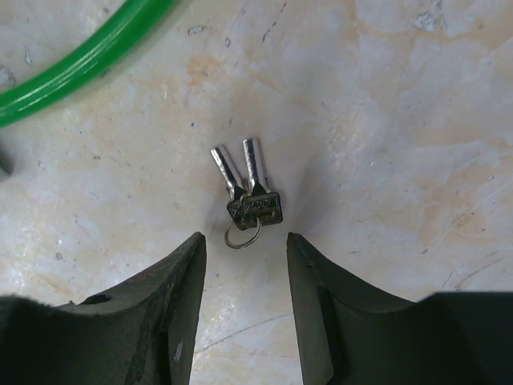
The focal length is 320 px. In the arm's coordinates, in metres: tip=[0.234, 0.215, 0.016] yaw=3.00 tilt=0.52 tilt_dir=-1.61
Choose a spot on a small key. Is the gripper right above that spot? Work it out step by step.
Small key: pixel (262, 204)
Spot straight below the gripper: (249, 232)
Error right in the picture ≈ 0.007 m
Error up in the picture ≈ 0.018 m
Picture right, in the arm's axes = (cos(yaw), sin(yaw)) = (cos(3.00), sin(3.00)) = (-0.990, 0.141)
Picture up, in the arm's axes = (-sin(yaw), cos(yaw)) = (-0.141, -0.990)
Move = error right * picture right + error up * picture up = 0.007 * (-0.990, 0.141) + 0.018 * (-0.141, -0.990) = (-0.009, -0.017) m
Target = tip + move = (0.234, 0.215) + (-0.009, -0.017) = (0.225, 0.198) m
Distance to move = sqrt((-0.009)^2 + (-0.017)^2) = 0.019 m
Lined up (within 0.02 m)? 0.019 < 0.02, so yes
